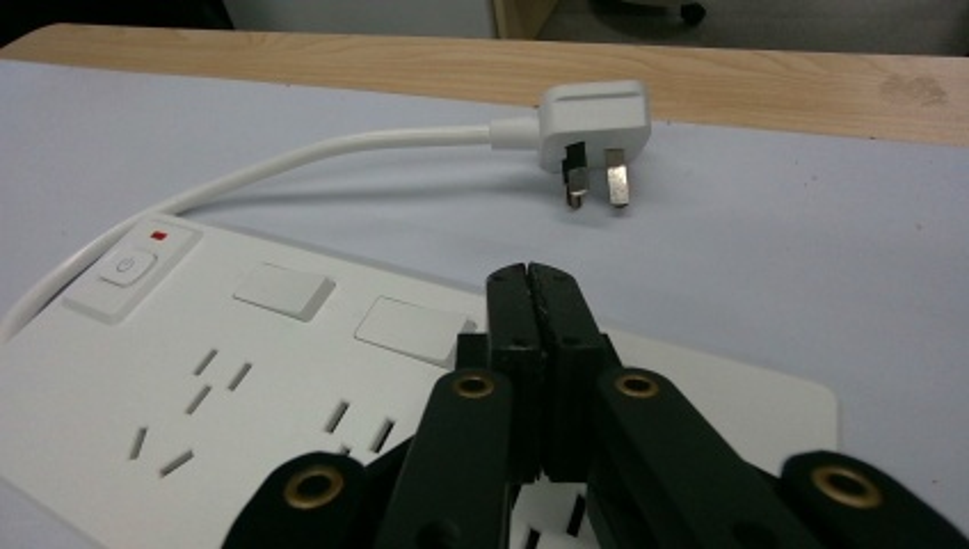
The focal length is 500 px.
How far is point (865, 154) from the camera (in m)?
0.173
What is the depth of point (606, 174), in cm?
18.7
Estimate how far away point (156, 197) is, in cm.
22.8
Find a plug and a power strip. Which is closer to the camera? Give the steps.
Plug: pixel (593, 115), depth ~ 15.9 cm
Power strip: pixel (234, 351), depth ~ 13.1 cm
Compare the depths: 13.1 < 15.9
Closer to the camera: power strip
